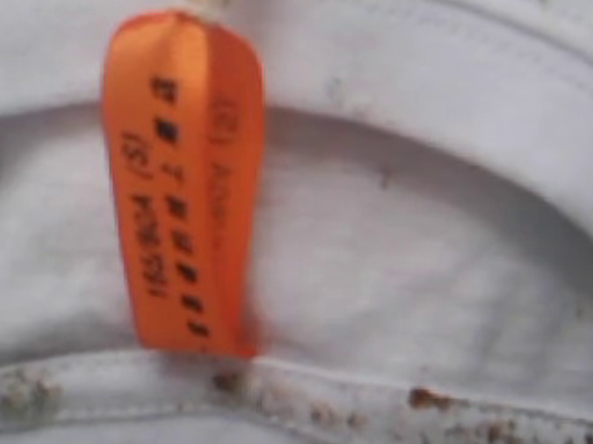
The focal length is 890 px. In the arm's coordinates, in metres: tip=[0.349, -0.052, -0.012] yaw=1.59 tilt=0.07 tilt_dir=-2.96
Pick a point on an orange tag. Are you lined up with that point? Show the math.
Orange tag: at (184, 80)
Going straight down, the gripper lands at: (276, 407)
Offset right in the picture ≈ -0.010 m
Offset up in the picture ≈ 0.048 m
Picture right, in the arm's axes = (cos(yaw), sin(yaw)) = (cos(1.59), sin(1.59)) = (-0.019, 1.000)
Picture up, in the arm's axes = (-sin(yaw), cos(yaw)) = (-1.000, -0.019)
Move = offset right × picture right + offset up × picture up = -0.010 × (-0.019, 1.000) + 0.048 × (-1.000, -0.019) = (-0.048, -0.011) m
Target = tip + move = (0.349, -0.052) + (-0.048, -0.011) = (0.301, -0.063) m
Distance to move = √((-0.048)² + (-0.011)²) = 0.049 m
Lined up (within 0.02 m)? 0.049 ≥ 0.02, so no
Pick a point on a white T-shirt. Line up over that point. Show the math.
White T-shirt: at (544, 19)
Going straight down, the gripper lands at: (276, 407)
Offset right in the picture ≈ 0.031 m
Offset up in the picture ≈ 0.051 m
Picture right, in the arm's axes = (cos(yaw), sin(yaw)) = (cos(1.59), sin(1.59)) = (-0.019, 1.000)
Picture up, in the arm's axes = (-sin(yaw), cos(yaw)) = (-1.000, -0.019)
Move = offset right × picture right + offset up × picture up = 0.031 × (-0.019, 1.000) + 0.051 × (-1.000, -0.019) = (-0.052, 0.030) m
Target = tip + move = (0.349, -0.052) + (-0.052, 0.030) = (0.297, -0.022) m
Distance to move = √((-0.052)² + 0.030²) = 0.060 m
Lined up before the move (within 0.02 m)? 0.060 ≥ 0.02, so no
